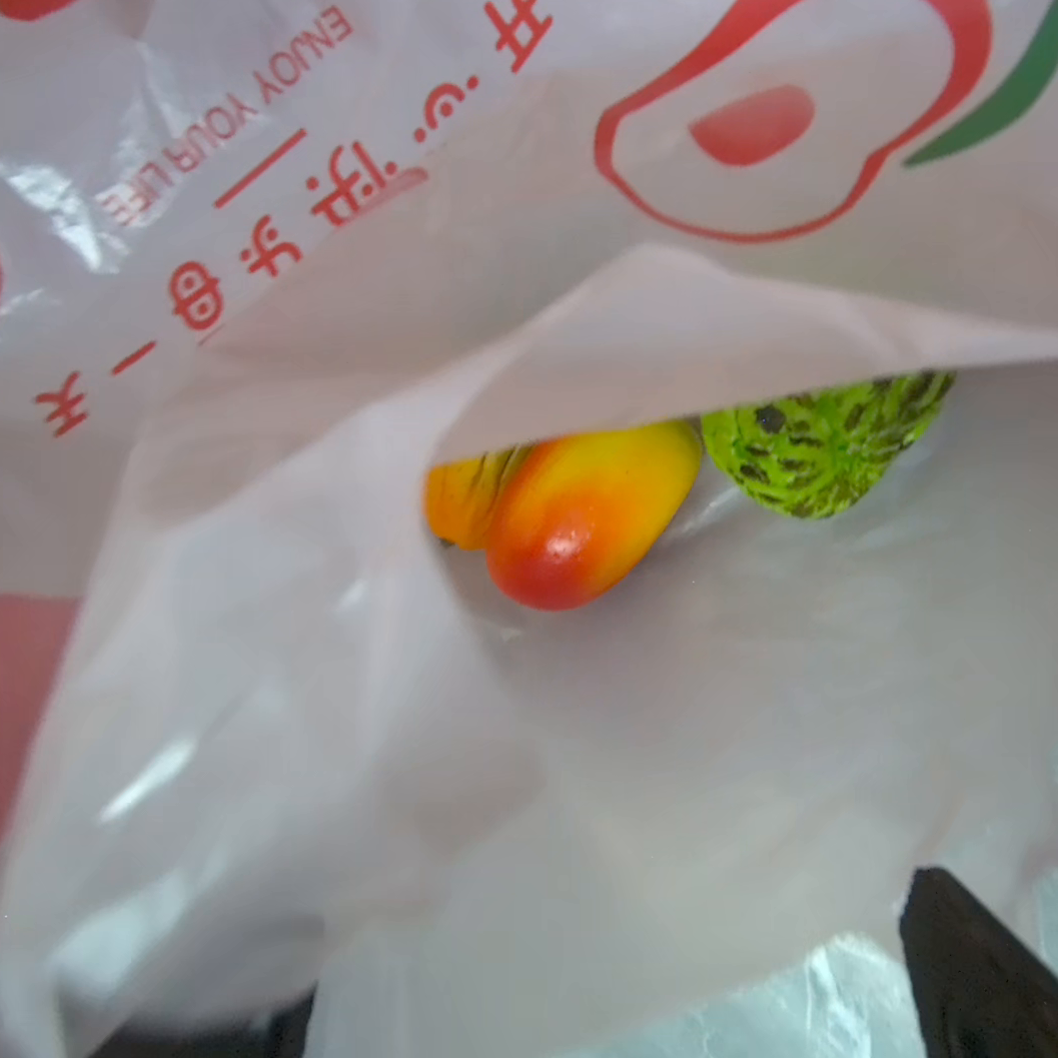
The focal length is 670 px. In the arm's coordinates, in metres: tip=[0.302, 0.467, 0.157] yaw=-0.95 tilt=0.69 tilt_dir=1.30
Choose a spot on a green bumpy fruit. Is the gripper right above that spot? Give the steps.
Green bumpy fruit: pixel (807, 448)
Going straight down, the gripper lands at: (823, 715)
Error right in the picture ≈ 0.008 m, ignoring height (the point only appears left of the landing spot because of the viewpoint)
Error up in the picture ≈ 0.072 m
Picture right, in the arm's axes = (cos(yaw), sin(yaw)) = (cos(-0.95), sin(-0.95)) = (0.582, -0.813)
Picture up, in the arm's axes = (-sin(yaw), cos(yaw)) = (0.813, 0.582)
Move = error right * picture right + error up * picture up = 0.008 * (0.582, -0.813) + 0.072 * (0.813, 0.582) = (0.063, 0.035) m
Goal = tip + move = (0.302, 0.467) + (0.063, 0.035) = (0.365, 0.502) m
Length of the move = sqrt(0.063^2 + 0.035^2) = 0.072 m
Lined up (within 0.02 m)? 0.072 >= 0.02, so no
